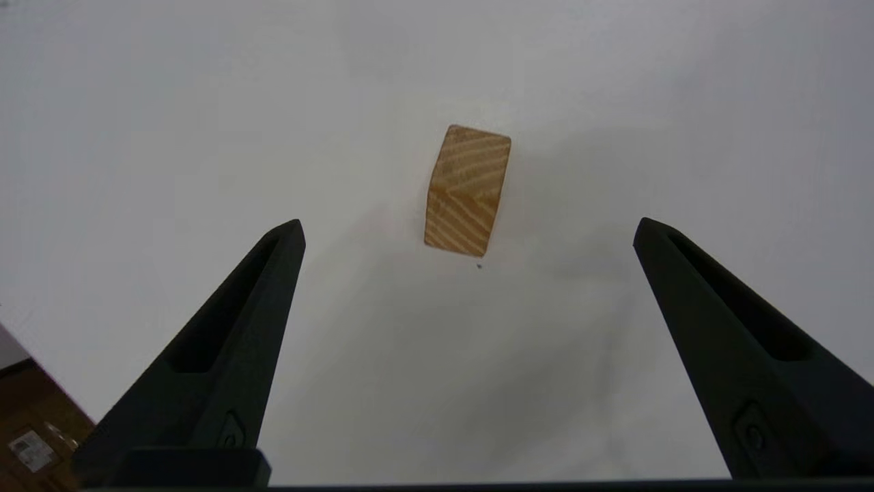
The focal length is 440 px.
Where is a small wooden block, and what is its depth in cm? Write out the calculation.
Position in the image: (468, 173)
Endpoints: (451, 251), (478, 130)
Apparent size = sqrt((478 - 451)^2 + (251 - 130)^2) = 124 px
Real size ≈ 4.8 cm
Distance = focal length * real size / apparent size = 440 * 4.8 / 124 = 17.0 cm
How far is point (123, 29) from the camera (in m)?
0.178
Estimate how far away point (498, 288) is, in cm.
18.0
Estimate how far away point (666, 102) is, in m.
0.161
